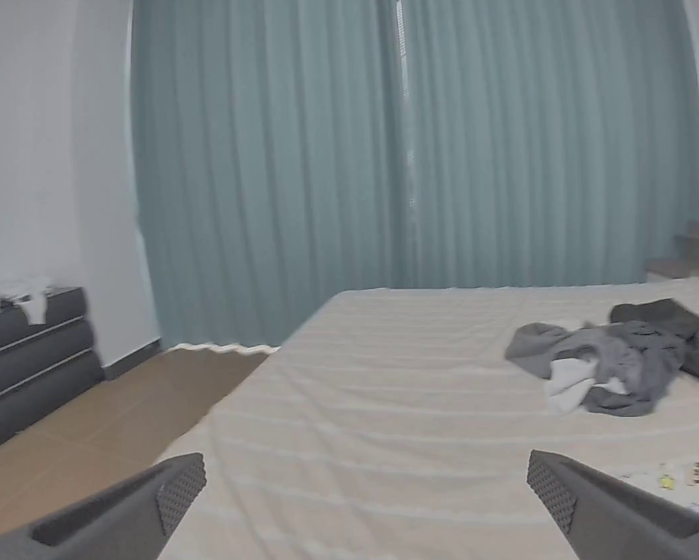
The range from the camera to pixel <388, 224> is 171 centimetres.
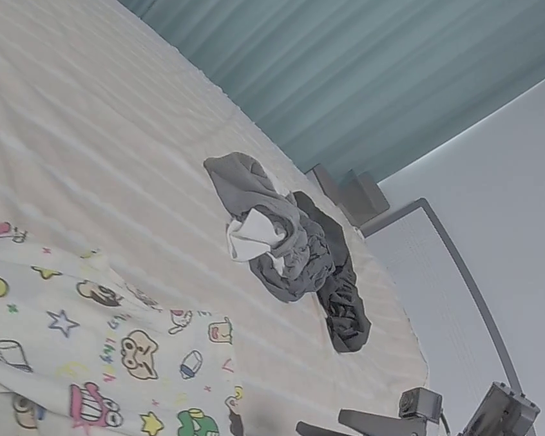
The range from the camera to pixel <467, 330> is 148 centimetres.
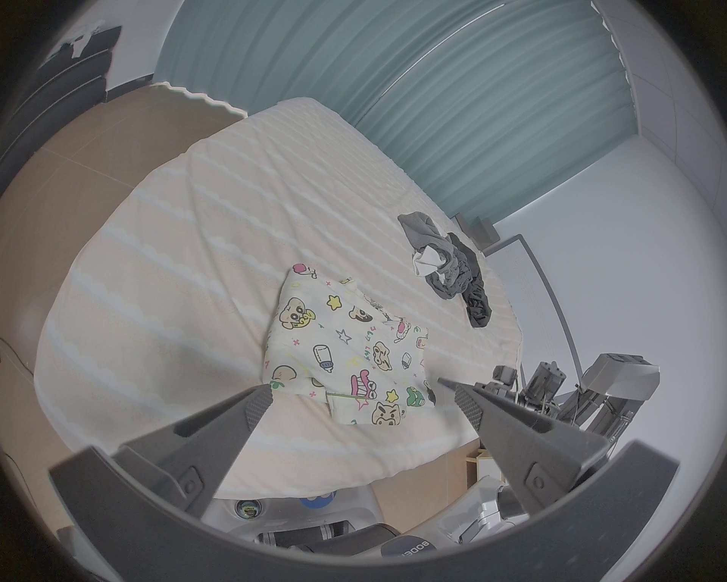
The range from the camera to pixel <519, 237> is 155 centimetres.
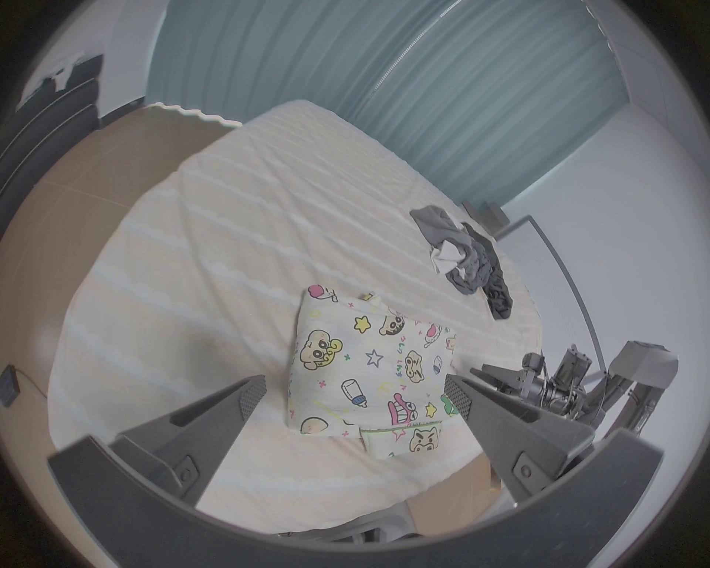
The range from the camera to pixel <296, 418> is 16 centimetres.
